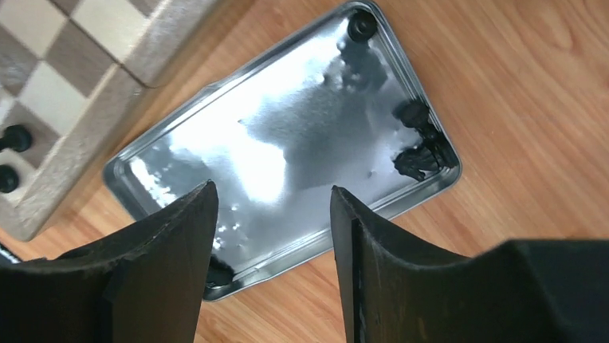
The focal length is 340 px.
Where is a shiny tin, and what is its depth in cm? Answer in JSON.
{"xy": [286, 120], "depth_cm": 20.4}
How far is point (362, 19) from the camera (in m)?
0.18
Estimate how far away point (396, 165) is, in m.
0.20
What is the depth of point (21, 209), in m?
0.21
